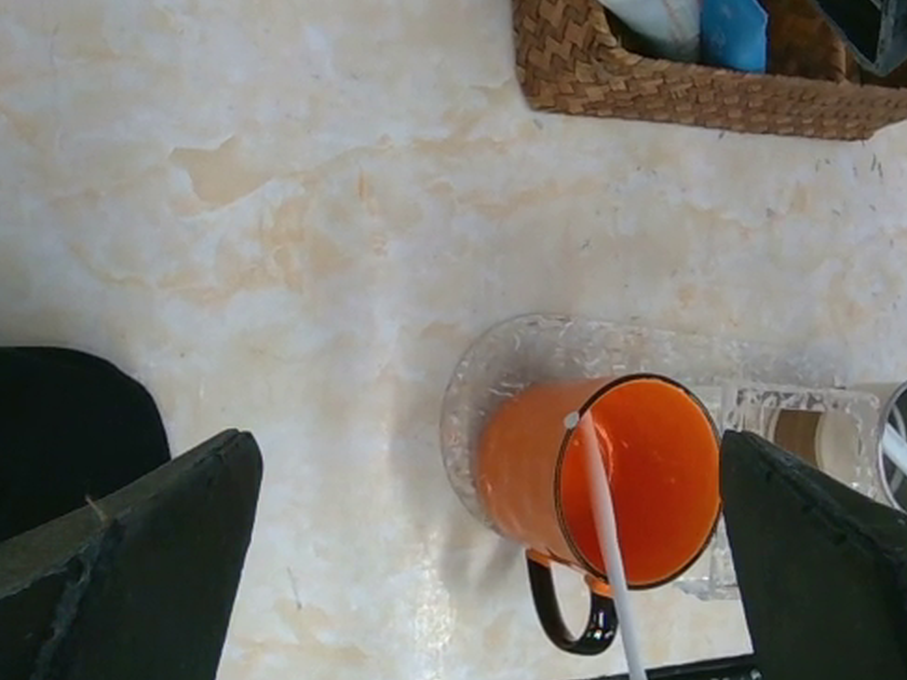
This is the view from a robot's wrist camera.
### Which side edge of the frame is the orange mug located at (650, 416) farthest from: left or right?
left

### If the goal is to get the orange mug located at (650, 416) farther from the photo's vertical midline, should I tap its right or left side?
left

